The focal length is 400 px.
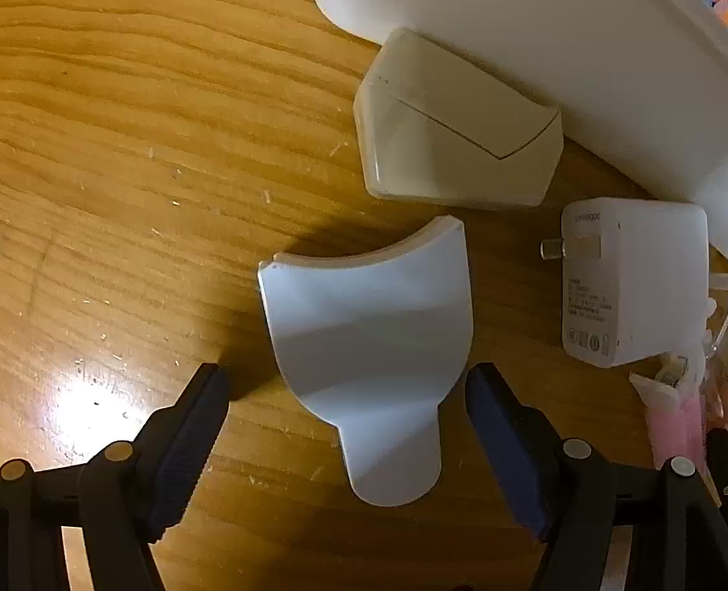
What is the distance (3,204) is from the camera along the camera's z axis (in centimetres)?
10.2

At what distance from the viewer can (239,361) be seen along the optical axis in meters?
0.120

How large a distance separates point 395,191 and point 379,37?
5.3cm

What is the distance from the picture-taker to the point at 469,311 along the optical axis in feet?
0.343

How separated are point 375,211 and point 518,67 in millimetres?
62

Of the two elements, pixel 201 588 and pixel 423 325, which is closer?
pixel 423 325

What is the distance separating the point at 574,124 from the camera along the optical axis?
0.359 feet

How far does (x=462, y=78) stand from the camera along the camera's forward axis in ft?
0.310

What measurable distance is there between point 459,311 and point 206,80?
107 mm

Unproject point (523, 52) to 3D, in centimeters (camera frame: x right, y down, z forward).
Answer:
(4.3, -6.2, 8.4)

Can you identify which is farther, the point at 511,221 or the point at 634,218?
the point at 511,221

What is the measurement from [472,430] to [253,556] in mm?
98

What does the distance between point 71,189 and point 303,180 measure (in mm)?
83

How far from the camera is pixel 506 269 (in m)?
0.129

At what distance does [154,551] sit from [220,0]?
0.710 feet

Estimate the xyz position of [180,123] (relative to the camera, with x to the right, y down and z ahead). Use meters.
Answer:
(-0.059, -0.055, 0.109)

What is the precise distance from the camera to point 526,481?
75mm

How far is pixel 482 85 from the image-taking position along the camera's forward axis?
0.095 m

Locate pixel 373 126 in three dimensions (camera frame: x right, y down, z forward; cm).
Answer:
(0.3, -4.3, 9.6)

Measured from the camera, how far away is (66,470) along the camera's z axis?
0.066m

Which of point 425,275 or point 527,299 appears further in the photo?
point 527,299
